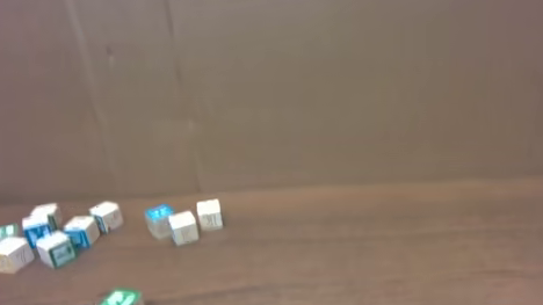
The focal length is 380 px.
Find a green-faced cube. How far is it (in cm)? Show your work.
Pixel: (57, 251)
Edges: (40, 258), (71, 242)
Apparent span = √((71 - 40)² + (258 - 242)²) = 35 px
True span ≈ 4.1 cm
Depth = focal length · true span / apparent span = 380 · 4.1 / 35 = 44.5 cm
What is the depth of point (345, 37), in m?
0.538
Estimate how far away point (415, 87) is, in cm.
56.7
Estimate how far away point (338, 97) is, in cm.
57.4
